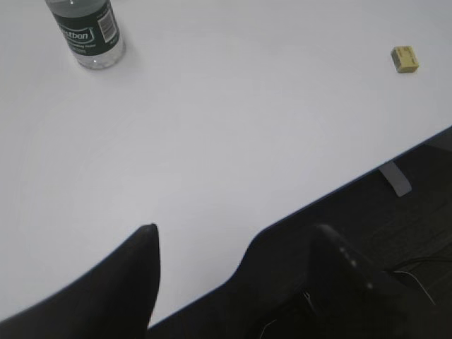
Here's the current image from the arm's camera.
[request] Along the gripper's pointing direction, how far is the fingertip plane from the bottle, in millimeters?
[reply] 269
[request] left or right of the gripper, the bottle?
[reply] left
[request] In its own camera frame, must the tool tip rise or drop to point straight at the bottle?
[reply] up
